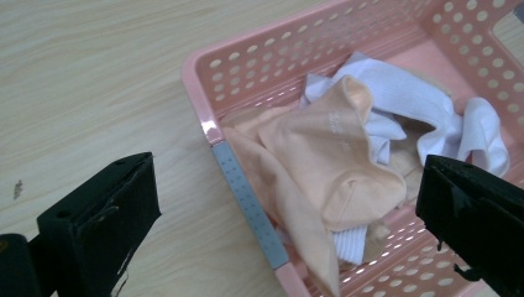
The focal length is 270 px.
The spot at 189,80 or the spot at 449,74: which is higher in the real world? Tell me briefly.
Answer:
The spot at 189,80 is higher.
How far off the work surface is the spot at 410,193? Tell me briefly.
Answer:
It's 2.1 cm up.
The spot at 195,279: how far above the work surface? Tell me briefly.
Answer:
Its height is 0.0 cm.
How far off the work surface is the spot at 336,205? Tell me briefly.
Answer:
It's 3.9 cm up.
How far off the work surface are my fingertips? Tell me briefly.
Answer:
I'd estimate 13.2 cm.
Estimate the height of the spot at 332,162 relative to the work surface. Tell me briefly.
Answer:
Its height is 3.8 cm.
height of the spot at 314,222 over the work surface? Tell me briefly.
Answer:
Its height is 5.9 cm.
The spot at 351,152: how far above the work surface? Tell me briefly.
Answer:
It's 5.2 cm up.
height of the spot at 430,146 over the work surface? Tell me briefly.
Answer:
Its height is 3.8 cm.
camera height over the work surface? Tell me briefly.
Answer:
It's 24.2 cm up.
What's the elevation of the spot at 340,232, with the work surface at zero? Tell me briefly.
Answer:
It's 2.4 cm up.
